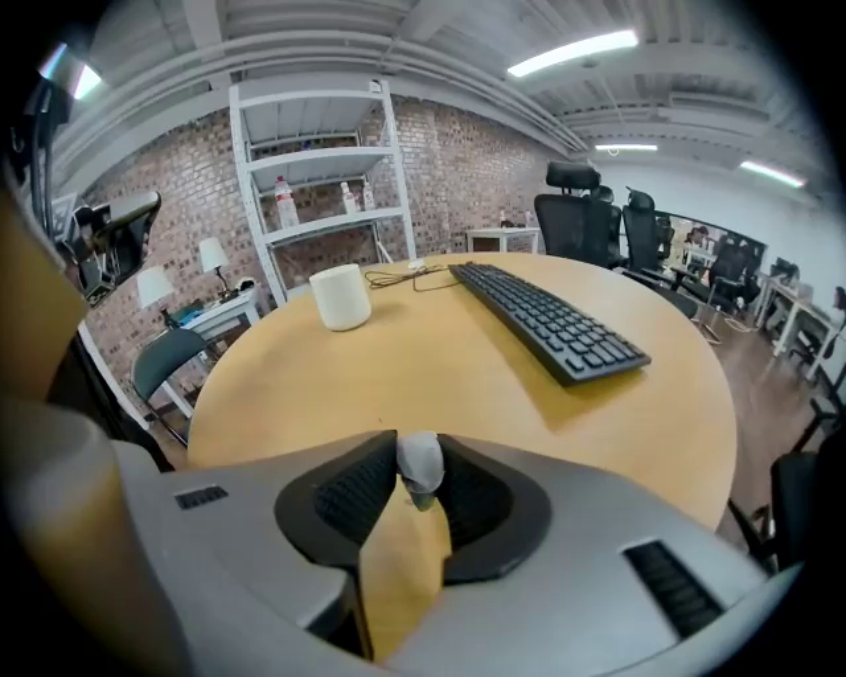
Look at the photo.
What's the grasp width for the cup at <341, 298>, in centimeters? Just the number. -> 8.1
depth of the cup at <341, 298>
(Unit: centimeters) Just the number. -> 28.3
